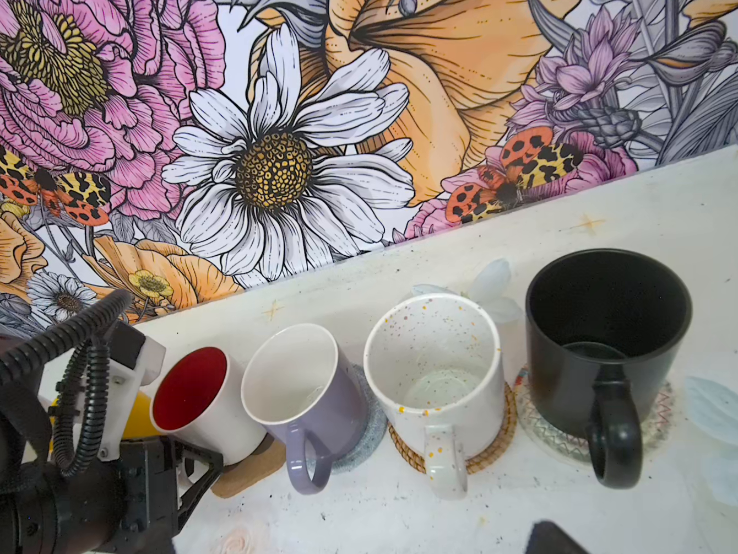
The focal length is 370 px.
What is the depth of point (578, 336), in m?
0.275
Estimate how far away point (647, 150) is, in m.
0.408
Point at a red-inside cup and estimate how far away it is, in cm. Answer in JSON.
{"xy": [190, 386], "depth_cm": 36.9}
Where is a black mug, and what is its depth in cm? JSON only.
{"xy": [608, 306], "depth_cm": 25.0}
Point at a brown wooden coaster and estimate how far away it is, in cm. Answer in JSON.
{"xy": [483, 460], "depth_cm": 28.4}
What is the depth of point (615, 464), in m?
0.195
